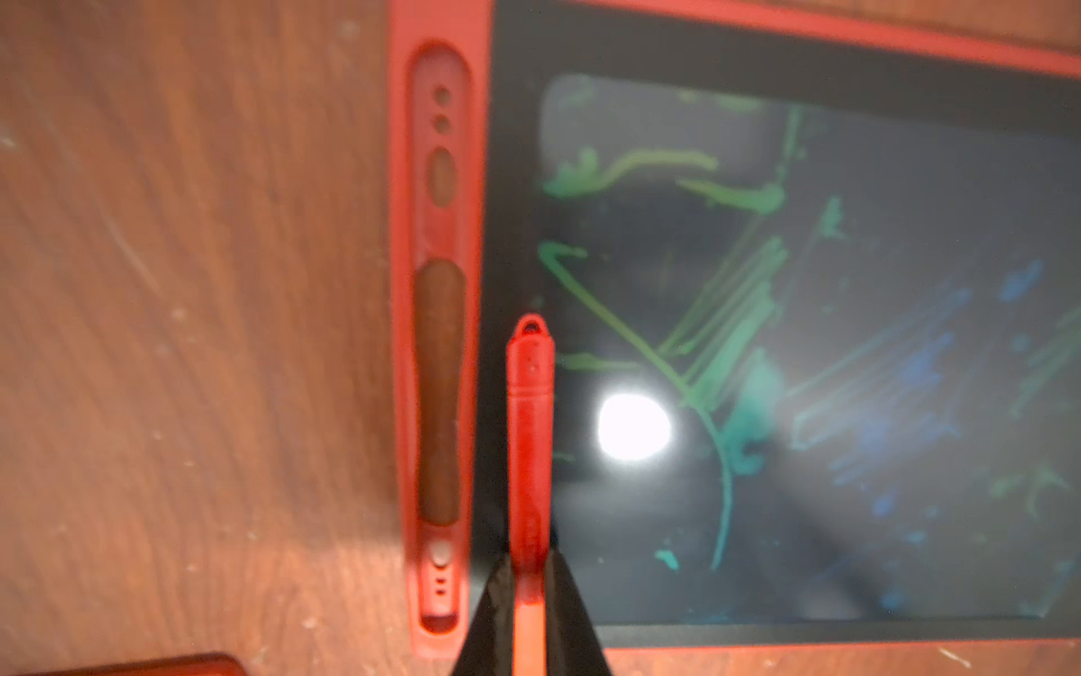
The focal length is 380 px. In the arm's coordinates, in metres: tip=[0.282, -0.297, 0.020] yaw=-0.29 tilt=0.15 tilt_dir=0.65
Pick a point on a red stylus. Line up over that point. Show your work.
Red stylus: at (528, 421)
Spot straight below the gripper: (533, 561)
Error right in the image ≈ 0.000 m
Error up in the image ≈ 0.040 m
Image right, in the arm's axes = (cos(yaw), sin(yaw)) = (cos(-0.29), sin(-0.29)) = (0.958, -0.286)
Image up, in the arm's axes = (-sin(yaw), cos(yaw)) = (0.286, 0.958)
Move = error right × image right + error up × image up = 0.000 × (0.958, -0.286) + 0.040 × (0.286, 0.958) = (0.011, 0.038) m
Goal = tip + move = (0.282, -0.297) + (0.011, 0.038) = (0.293, -0.259) m
Distance to move = √(0.011² + 0.038²) = 0.040 m
Already lined up (within 0.02 m)? 0.040 ≥ 0.02, so no
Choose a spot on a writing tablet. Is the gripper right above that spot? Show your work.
Writing tablet: at (877, 263)
Spot straight below the gripper: (533, 561)
Error right in the image ≈ 0.069 m
Error up in the image ≈ 0.069 m
Image right, in the arm's axes = (cos(yaw), sin(yaw)) = (cos(-0.29), sin(-0.29)) = (0.958, -0.286)
Image up, in the arm's axes = (-sin(yaw), cos(yaw)) = (0.286, 0.958)
Move = error right × image right + error up × image up = 0.069 × (0.958, -0.286) + 0.069 × (0.286, 0.958) = (0.086, 0.046) m
Goal = tip + move = (0.282, -0.297) + (0.086, 0.046) = (0.368, -0.251) m
Distance to move = √(0.086² + 0.046²) = 0.098 m
Lined up (within 0.02 m)? 0.098 ≥ 0.02, so no
